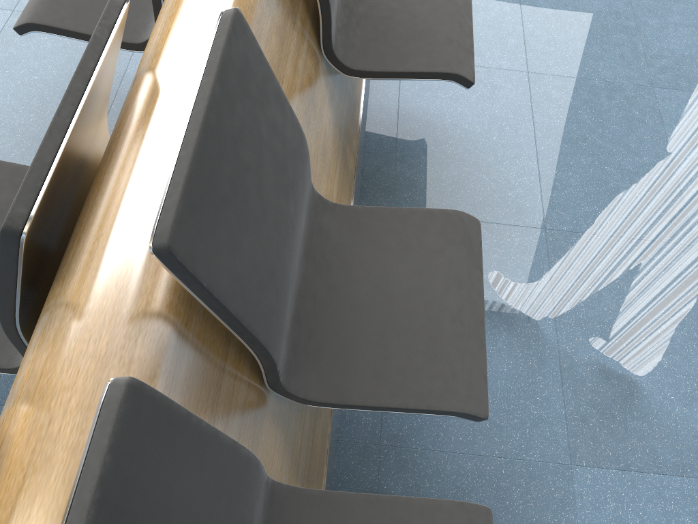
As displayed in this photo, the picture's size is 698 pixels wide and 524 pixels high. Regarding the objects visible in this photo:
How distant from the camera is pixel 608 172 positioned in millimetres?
2086

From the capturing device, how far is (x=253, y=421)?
1.08 m

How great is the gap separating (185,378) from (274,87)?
556mm

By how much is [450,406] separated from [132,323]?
64cm

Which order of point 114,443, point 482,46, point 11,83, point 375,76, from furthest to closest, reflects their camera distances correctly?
point 482,46, point 11,83, point 375,76, point 114,443

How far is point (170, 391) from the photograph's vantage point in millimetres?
840

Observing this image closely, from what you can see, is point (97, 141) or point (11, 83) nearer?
point (97, 141)

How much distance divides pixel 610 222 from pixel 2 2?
231 centimetres

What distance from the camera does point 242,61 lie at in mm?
1000

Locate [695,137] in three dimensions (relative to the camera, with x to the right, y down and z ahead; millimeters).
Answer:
(626, -225, 1092)

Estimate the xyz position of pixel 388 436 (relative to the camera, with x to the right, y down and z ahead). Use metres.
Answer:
(0.10, 0.45, 1.55)

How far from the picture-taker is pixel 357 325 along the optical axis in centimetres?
128

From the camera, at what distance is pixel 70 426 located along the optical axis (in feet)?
2.40

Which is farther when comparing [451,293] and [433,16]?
[433,16]

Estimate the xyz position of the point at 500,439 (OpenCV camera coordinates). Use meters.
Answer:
(0.39, 0.46, 1.57)

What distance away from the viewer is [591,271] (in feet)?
4.88

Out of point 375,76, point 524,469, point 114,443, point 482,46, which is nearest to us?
point 114,443

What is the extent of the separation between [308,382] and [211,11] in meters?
0.74

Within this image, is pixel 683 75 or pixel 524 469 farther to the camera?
pixel 683 75

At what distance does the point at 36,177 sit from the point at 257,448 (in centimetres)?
59

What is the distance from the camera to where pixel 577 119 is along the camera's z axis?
87.0 inches

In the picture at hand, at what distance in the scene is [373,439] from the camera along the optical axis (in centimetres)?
154

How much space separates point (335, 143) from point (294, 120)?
0.54 metres
